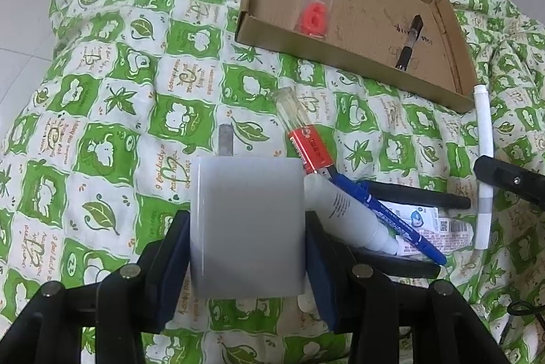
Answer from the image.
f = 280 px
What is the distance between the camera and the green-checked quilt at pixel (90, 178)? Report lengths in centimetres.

Close to 15.2 centimetres.

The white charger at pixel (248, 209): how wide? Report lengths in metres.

roughly 0.043 metres

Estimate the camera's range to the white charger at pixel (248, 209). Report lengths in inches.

Approximately 4.0 inches.

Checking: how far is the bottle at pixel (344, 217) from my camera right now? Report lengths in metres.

Maybe 0.161 metres.

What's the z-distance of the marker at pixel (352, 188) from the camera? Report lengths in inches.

7.2 inches from the camera.

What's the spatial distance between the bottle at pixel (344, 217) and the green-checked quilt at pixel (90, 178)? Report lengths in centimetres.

I get 15.7 centimetres.

